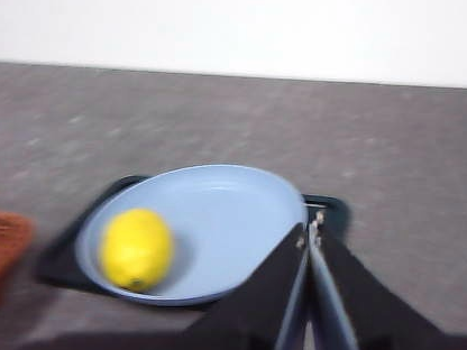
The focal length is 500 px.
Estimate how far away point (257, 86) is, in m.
0.819
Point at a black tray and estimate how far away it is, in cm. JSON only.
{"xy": [57, 268], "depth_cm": 45.4}
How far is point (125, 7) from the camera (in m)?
0.862
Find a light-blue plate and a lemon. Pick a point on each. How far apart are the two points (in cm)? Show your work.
Light-blue plate: at (227, 213), depth ≈ 51.0 cm
Lemon: at (137, 243), depth ≈ 40.0 cm
Gap in the image plane ≈ 5.3 cm
Depth gap = 51.0 - 40.0 = 11.0 cm
Straight-line distance = √(gap in the image plane² + depth gap²) = √(5.3² + 11.0²) = 12.2 cm
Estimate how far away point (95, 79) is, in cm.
86.6
